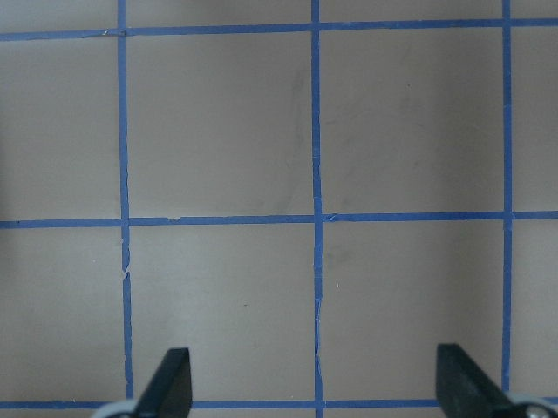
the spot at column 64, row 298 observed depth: 51cm
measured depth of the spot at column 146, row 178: 51cm
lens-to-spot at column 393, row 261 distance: 51cm
